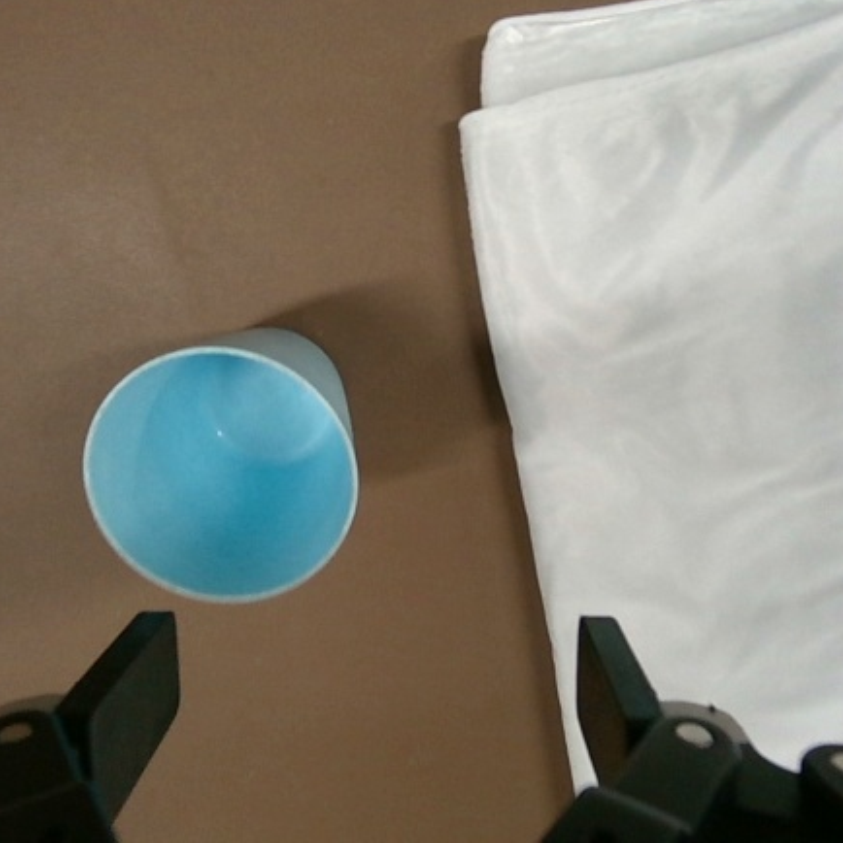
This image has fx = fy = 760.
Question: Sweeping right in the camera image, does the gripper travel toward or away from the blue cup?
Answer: away from

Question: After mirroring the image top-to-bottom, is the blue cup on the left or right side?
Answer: left

